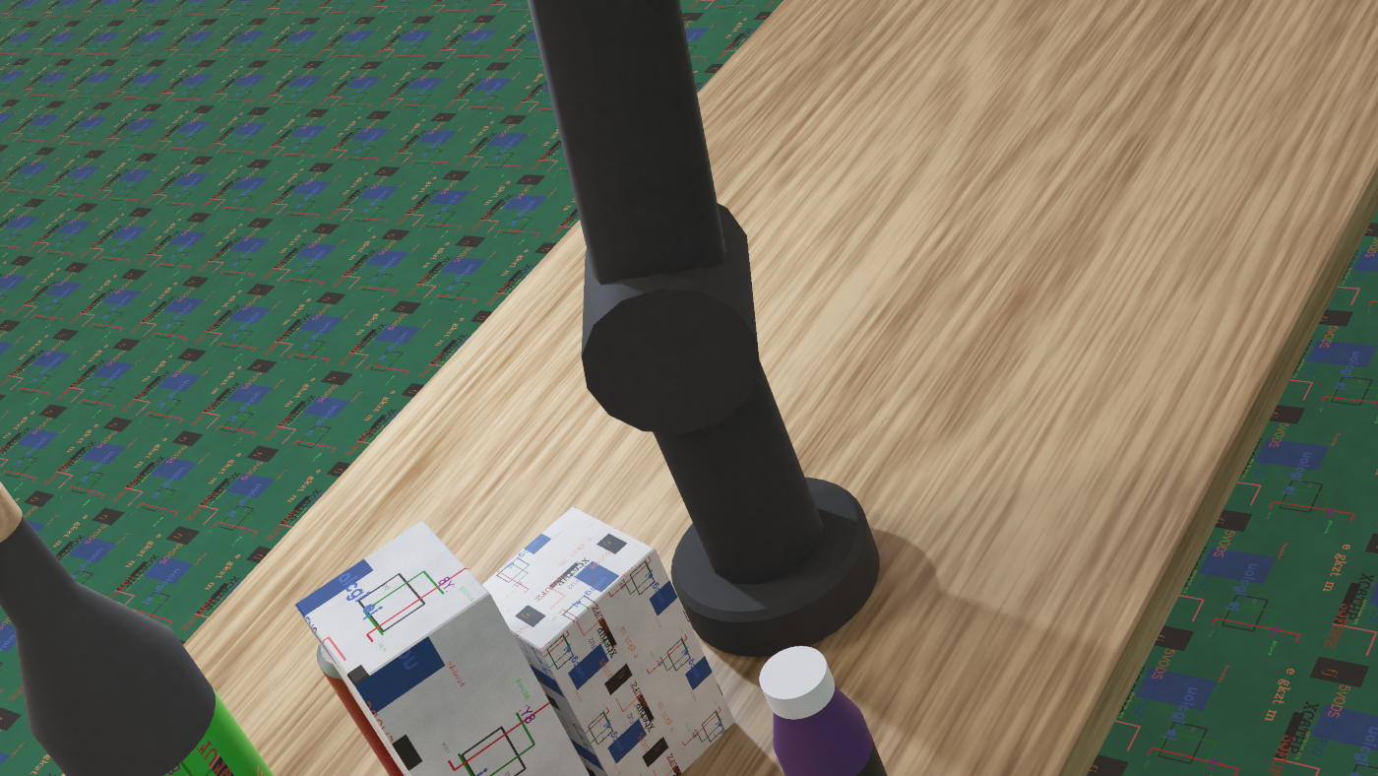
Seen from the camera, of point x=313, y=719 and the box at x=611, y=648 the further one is point x=313, y=719.
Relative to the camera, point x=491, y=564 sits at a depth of 112.4 centimetres.
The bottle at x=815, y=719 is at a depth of 78.2 centimetres.
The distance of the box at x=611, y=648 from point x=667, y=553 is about 20.1 centimetres.
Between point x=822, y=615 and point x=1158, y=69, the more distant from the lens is point x=1158, y=69.
